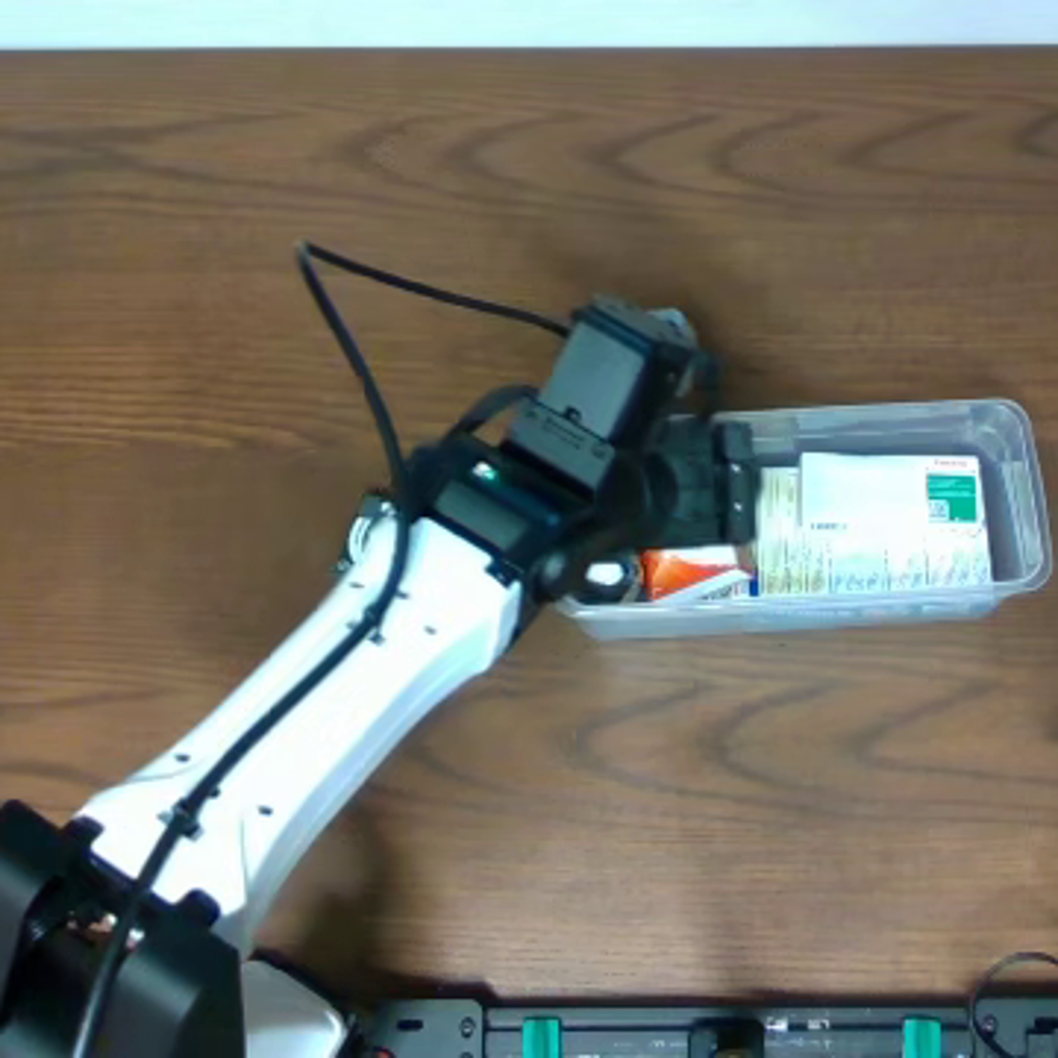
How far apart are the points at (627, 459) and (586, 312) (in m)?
0.102
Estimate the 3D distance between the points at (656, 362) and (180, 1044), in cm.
33.5
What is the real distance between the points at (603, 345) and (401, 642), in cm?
16.5
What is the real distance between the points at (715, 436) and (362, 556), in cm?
23.5
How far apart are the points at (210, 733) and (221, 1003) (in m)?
0.089
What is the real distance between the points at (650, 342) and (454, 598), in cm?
14.7
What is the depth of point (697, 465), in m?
0.703
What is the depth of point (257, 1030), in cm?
57.4
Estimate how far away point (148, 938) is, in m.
0.407
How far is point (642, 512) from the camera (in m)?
0.671
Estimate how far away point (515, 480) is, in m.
0.561
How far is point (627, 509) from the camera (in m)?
0.655
